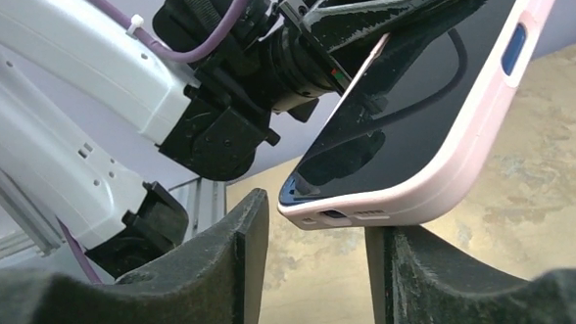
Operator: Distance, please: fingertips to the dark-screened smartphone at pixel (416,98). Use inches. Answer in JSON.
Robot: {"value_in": 2.1}
